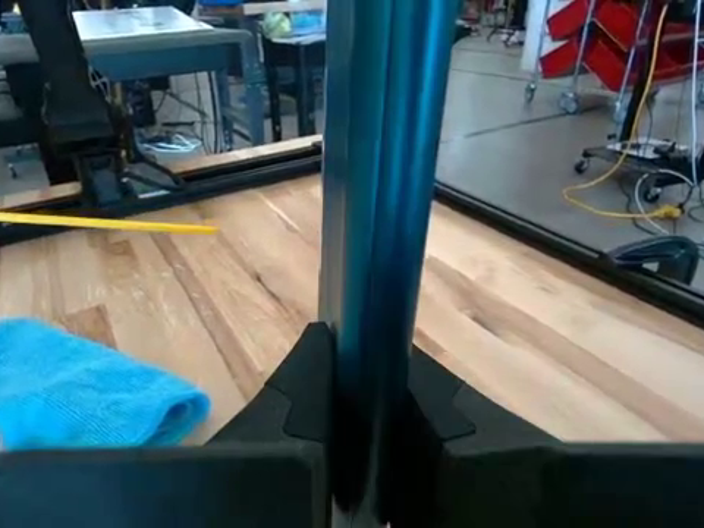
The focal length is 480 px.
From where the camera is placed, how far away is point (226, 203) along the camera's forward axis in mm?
649

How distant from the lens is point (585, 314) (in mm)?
433

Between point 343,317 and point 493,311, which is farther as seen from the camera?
point 493,311

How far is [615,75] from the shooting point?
4.90 metres

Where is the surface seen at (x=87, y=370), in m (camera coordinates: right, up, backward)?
(-0.184, -0.074, -0.313)

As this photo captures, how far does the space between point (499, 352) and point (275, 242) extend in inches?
10.86

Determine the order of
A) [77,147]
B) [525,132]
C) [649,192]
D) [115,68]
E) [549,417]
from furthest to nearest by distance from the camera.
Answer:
[525,132] > [649,192] > [115,68] > [77,147] > [549,417]

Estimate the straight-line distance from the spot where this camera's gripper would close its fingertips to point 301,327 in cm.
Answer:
30.0

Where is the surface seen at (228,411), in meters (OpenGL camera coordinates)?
(-0.085, -0.101, -0.319)

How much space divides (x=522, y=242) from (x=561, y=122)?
4.91 meters

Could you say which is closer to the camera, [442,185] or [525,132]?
[442,185]

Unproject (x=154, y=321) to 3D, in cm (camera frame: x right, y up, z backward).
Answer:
(-17.3, -5.1, -40.3)

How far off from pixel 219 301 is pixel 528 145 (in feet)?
13.94

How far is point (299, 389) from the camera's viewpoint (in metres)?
0.07

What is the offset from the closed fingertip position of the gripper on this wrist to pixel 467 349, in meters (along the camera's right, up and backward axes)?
(0.090, -0.049, -0.276)

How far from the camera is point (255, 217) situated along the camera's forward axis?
60.9 cm

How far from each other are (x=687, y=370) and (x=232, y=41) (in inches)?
36.73

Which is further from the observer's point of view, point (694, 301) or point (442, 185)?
point (442, 185)

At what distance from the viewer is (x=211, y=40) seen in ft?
3.05

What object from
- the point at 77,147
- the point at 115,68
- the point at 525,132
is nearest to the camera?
the point at 77,147

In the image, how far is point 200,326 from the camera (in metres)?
0.40

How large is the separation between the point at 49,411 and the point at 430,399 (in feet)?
0.96

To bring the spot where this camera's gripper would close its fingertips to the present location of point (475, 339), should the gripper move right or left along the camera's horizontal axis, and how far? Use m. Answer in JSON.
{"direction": "right", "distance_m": 0.100}

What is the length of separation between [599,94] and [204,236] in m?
5.88

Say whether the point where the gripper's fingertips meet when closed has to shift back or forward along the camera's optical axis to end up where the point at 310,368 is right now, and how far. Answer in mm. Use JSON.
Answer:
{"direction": "back", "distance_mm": 32}

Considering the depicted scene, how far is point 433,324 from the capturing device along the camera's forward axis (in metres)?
0.41

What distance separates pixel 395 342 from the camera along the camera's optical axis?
0.07m
